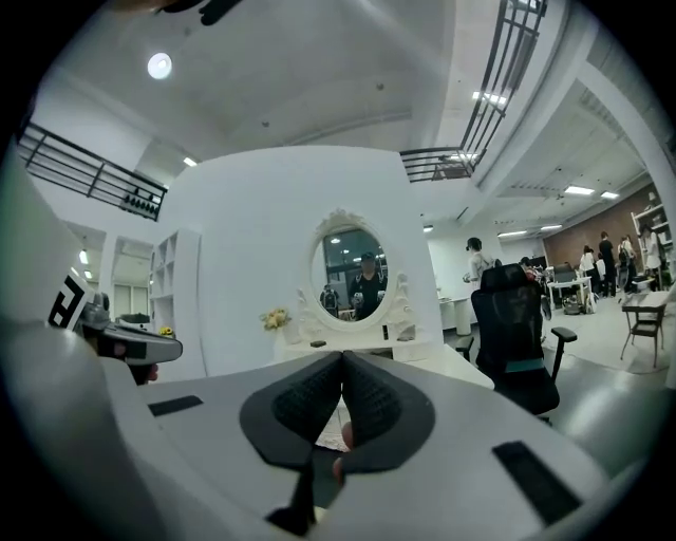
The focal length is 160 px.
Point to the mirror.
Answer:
[357, 275]

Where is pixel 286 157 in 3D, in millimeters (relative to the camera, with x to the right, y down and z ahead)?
(-464, -986, 1196)

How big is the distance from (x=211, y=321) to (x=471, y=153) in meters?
4.969

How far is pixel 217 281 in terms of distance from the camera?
119.3 centimetres

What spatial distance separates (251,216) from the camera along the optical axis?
1.169 m

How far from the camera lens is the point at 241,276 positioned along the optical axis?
110.9 centimetres

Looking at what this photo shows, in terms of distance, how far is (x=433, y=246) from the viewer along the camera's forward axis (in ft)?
11.407

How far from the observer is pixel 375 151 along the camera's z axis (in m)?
1.021

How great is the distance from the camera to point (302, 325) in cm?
91.8

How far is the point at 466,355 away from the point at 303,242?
1.181 meters

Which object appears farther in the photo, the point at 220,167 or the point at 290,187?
the point at 220,167

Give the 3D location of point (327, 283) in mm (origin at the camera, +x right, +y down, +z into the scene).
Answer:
(-72, 81, 963)

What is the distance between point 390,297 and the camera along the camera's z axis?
814 millimetres

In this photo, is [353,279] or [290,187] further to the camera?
[290,187]

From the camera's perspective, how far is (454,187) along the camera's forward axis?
91.91 inches

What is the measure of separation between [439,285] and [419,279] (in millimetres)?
3118

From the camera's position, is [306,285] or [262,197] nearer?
[306,285]

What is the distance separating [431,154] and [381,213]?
3.124m
